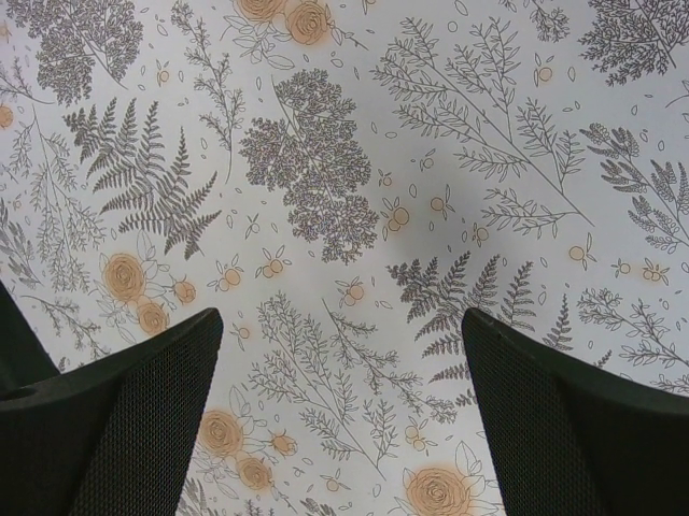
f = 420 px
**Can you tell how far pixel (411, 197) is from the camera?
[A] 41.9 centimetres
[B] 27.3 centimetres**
B

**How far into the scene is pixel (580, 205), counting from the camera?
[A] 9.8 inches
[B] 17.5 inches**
A

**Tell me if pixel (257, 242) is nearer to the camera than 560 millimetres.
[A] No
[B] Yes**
B

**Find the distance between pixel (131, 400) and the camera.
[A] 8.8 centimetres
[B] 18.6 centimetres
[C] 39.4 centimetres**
A

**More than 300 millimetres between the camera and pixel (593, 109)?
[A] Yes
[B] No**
B

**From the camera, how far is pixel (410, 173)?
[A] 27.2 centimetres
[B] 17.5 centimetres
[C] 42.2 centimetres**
A

